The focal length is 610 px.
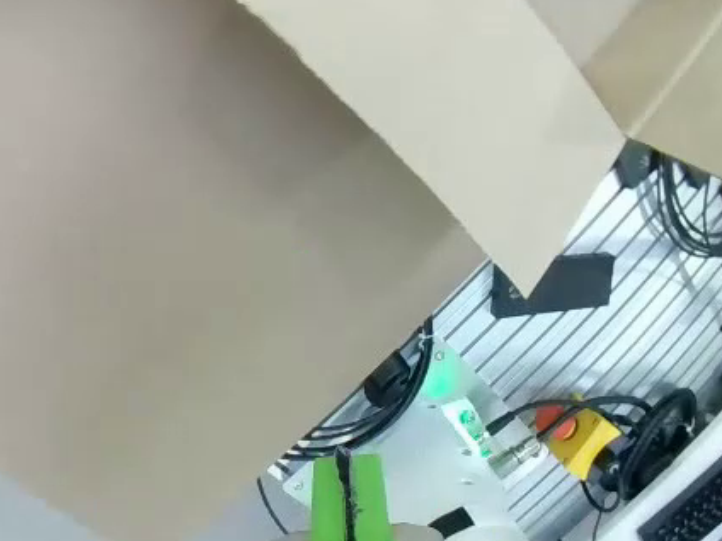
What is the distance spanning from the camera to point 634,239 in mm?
675

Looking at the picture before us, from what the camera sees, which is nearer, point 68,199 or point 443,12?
point 443,12

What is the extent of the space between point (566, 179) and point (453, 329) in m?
0.331

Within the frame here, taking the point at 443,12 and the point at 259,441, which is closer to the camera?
the point at 443,12

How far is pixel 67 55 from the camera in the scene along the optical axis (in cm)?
34.2

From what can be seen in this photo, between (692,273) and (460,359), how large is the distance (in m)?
0.336

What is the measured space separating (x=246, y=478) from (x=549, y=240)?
0.305m

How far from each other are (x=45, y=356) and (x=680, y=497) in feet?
2.555

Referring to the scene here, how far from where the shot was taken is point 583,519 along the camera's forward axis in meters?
0.768

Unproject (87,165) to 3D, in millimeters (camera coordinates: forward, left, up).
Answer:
(368, 175, 71)

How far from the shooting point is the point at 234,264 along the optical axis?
41.6 centimetres

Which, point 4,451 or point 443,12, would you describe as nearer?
point 443,12

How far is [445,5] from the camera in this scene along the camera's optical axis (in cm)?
28.9

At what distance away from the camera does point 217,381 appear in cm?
43.9

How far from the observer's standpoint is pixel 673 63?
14.00 inches

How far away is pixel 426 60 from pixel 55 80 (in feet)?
0.758

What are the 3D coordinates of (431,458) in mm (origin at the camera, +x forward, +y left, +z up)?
(577, -71, -182)

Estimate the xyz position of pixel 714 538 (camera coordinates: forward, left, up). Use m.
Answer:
(0.771, -0.554, -0.389)

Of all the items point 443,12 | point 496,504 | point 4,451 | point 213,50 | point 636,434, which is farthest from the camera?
point 636,434

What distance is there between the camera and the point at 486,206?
0.311m

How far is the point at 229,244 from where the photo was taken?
1.347 feet

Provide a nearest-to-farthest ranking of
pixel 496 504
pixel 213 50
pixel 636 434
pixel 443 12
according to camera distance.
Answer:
pixel 443 12, pixel 213 50, pixel 496 504, pixel 636 434

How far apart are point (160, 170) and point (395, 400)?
352 millimetres
